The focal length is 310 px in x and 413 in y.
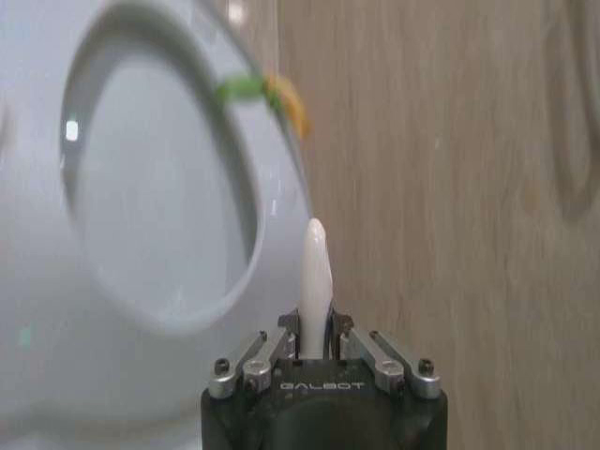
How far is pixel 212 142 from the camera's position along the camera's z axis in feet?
1.38

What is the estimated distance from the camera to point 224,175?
416mm

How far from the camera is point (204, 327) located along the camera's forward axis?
30.5 cm

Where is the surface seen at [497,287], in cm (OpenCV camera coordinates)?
(33.6, 8.1, 51.1)

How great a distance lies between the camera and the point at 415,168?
62.3 centimetres

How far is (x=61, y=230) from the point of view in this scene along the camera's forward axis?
227 mm

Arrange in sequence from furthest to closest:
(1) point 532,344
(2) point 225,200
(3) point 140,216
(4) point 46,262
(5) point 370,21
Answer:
(5) point 370,21 > (1) point 532,344 > (2) point 225,200 > (3) point 140,216 > (4) point 46,262

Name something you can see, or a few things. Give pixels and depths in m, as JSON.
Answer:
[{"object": "raised lid", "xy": [37, 310], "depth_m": 0.212}]

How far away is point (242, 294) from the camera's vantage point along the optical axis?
0.34 meters

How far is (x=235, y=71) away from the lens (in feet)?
1.40

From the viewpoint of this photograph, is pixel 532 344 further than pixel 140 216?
Yes

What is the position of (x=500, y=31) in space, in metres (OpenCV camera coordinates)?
(0.351, -0.257, 0.527)

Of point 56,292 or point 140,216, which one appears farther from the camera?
point 140,216

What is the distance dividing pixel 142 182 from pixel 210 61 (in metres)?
0.16

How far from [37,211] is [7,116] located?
0.06 meters

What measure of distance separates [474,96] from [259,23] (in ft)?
2.02

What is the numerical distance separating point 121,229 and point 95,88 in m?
0.12

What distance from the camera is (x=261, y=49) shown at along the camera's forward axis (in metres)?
0.87
